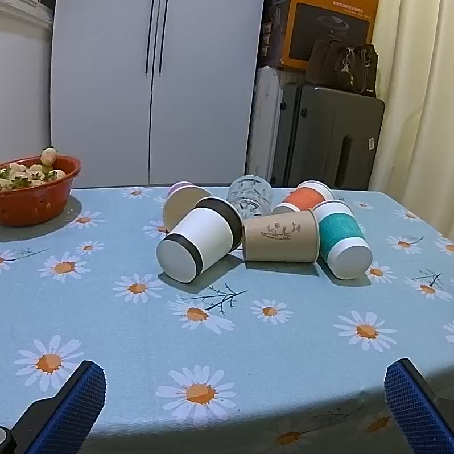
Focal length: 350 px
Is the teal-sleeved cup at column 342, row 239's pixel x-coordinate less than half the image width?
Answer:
No.
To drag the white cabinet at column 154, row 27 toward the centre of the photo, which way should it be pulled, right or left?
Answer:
Right.
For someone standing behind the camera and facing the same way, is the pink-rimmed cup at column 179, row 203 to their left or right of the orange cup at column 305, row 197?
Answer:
Left.
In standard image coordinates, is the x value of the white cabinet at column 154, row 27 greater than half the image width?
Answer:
No.
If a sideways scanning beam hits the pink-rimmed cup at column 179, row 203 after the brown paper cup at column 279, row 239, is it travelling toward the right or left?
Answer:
Left.
